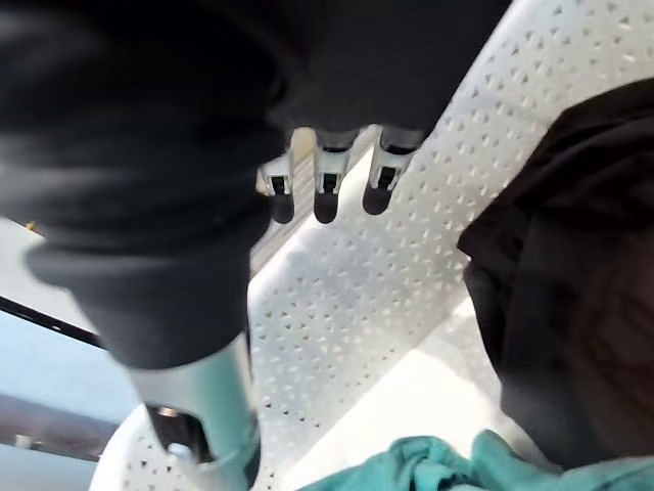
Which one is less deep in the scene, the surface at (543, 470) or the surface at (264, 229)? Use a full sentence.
Looking at the surface at (543, 470) and the surface at (264, 229), what sits nearer the lens is the surface at (264, 229).
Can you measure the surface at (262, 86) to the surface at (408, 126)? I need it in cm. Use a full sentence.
Taking depth into account, the surface at (262, 86) and the surface at (408, 126) are 4.9 centimeters apart.
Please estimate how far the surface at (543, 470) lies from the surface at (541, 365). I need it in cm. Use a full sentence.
The distance separating the surface at (543, 470) and the surface at (541, 365) is roughly 7.4 centimeters.
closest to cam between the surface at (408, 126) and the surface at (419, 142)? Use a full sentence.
Comparing the surface at (408, 126) and the surface at (419, 142), the smaller distance from the camera belongs to the surface at (408, 126).
